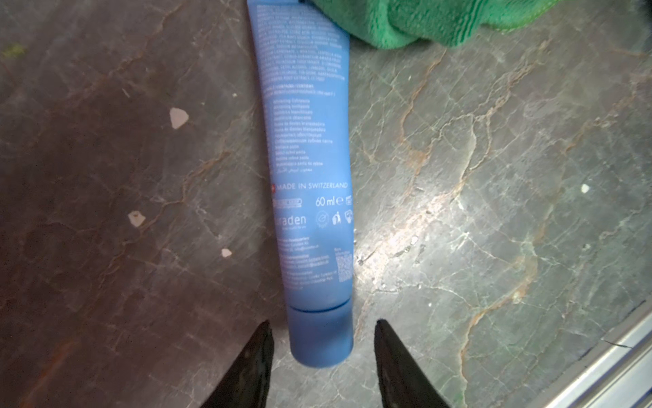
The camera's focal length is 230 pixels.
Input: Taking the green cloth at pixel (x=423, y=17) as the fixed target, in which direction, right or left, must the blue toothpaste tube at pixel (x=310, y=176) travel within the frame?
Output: right
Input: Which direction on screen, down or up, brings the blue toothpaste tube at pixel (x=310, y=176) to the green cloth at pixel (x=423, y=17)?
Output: up
